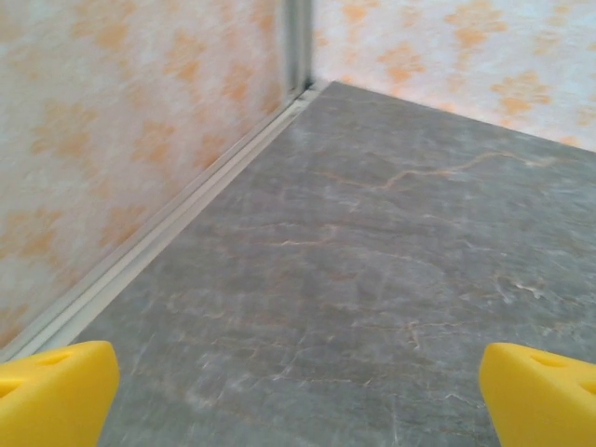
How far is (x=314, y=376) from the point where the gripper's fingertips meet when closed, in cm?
18.1

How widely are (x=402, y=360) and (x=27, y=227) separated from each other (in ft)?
1.038

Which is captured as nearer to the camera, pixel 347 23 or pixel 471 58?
pixel 471 58

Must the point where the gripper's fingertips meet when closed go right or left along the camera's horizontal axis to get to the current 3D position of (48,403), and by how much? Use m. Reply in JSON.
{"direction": "left", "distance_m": 0.048}

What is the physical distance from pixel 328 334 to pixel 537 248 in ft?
0.668

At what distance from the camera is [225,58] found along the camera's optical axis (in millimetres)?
421

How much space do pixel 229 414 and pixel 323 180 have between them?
0.236 meters

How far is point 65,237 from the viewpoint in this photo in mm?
335

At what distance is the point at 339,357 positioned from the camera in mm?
266

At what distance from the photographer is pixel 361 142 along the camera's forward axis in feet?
1.387

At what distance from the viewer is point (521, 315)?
28.1cm

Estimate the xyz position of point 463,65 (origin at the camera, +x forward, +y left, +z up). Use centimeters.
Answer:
(42.5, -19.9, 18.6)

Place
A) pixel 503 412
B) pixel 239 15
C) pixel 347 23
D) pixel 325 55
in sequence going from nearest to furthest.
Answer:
pixel 503 412
pixel 239 15
pixel 347 23
pixel 325 55

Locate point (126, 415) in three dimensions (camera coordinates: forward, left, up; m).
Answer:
(0.246, 0.114, -0.130)

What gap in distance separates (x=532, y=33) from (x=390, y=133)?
0.549 ft

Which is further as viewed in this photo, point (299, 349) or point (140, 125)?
point (140, 125)

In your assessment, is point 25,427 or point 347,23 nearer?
point 25,427

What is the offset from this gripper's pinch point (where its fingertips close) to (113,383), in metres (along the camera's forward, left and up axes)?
(-0.001, 0.047, -0.006)

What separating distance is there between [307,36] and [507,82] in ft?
0.846

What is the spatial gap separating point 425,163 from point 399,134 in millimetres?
55

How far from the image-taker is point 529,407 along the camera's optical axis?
7.6cm

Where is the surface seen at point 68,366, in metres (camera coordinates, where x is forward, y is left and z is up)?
(0.076, 0.047, -0.030)

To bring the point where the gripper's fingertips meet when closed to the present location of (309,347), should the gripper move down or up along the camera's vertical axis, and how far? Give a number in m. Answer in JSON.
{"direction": "down", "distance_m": 0.057}

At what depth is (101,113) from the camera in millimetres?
317

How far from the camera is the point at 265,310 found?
0.292 metres

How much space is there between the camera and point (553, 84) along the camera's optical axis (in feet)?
1.274

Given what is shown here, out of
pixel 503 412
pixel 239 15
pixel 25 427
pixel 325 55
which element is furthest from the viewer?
pixel 325 55
